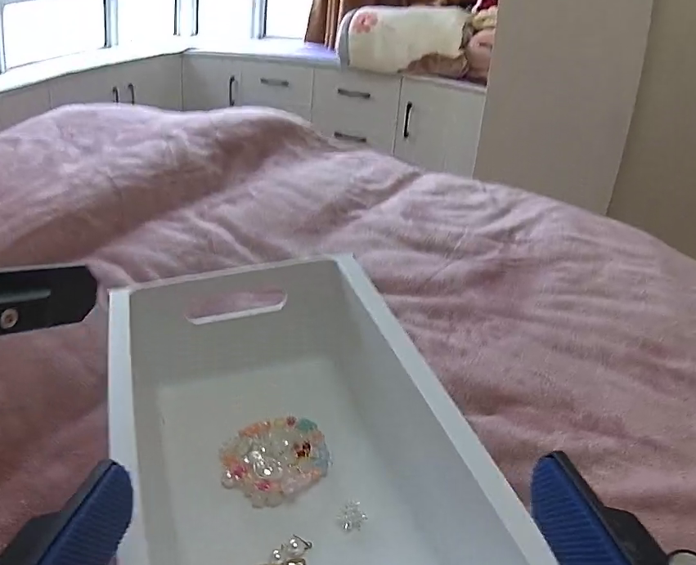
Operator: need distance the white tray at pixel (x=419, y=377) to the small crystal flower at pixel (x=351, y=517)
A) 1.6 centimetres B) 10.8 centimetres C) 5.7 centimetres D) 3.0 centimetres
Robot: B)
Operator: need distance the spot at pixel (x=545, y=134) to the spot at pixel (x=104, y=228)
A) 105.9 centimetres B) 53.1 centimetres C) 75.0 centimetres
Robot: A)
Operator: need distance the spot at pixel (x=553, y=244) to the spot at pixel (x=190, y=127)
A) 29.7 centimetres B) 60.2 centimetres
Robot: B)
